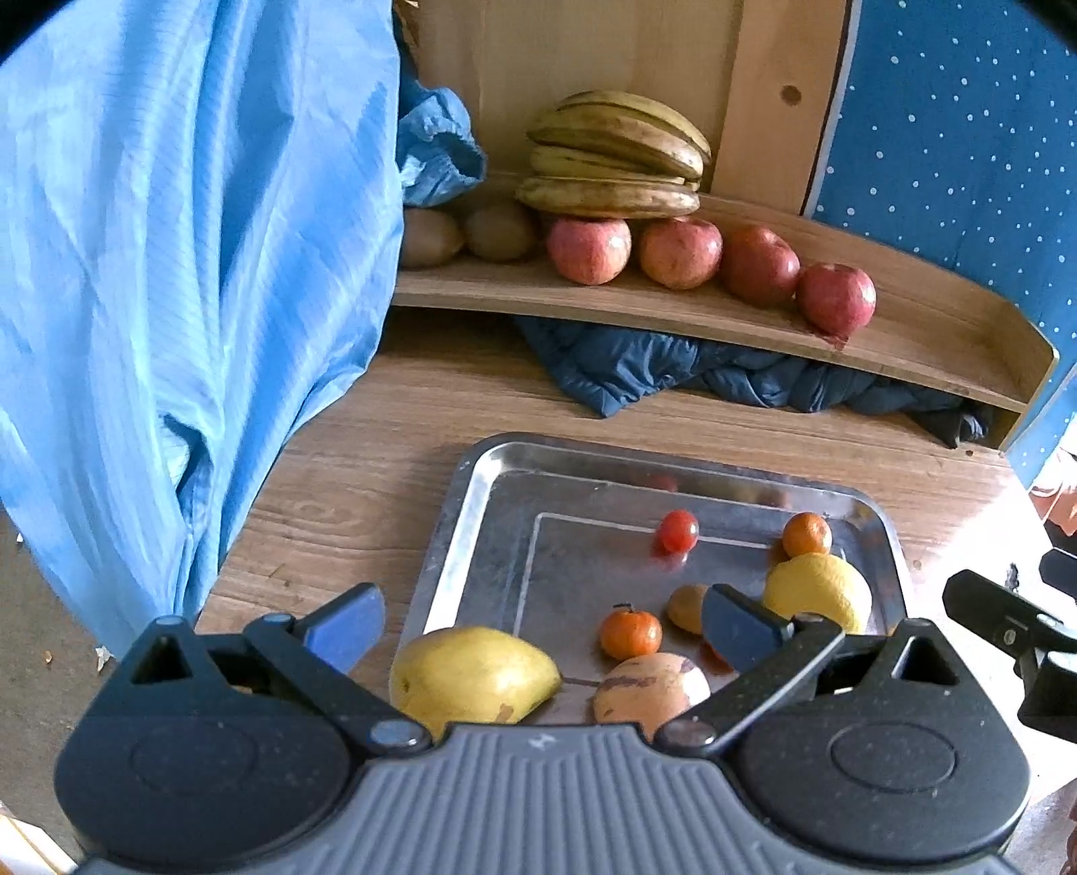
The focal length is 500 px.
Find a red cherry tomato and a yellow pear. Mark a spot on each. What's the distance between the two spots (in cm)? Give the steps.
Red cherry tomato: pixel (678, 530), depth ≈ 28.6 cm
Yellow pear: pixel (462, 672), depth ≈ 19.2 cm
Difference in the image plane ≈ 12.4 cm
Depth difference = 28.6 - 19.2 = 9.4 cm
Straight-line distance = √(difference in the image plane² + depth difference²) = √(12.4² + 9.4²) = 15.6 cm
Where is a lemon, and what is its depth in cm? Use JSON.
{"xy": [824, 584], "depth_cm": 22.8}
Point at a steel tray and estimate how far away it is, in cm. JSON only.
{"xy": [544, 533], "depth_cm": 30.2}
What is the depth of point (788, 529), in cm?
28.8
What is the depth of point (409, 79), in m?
0.305
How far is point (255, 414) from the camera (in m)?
0.276
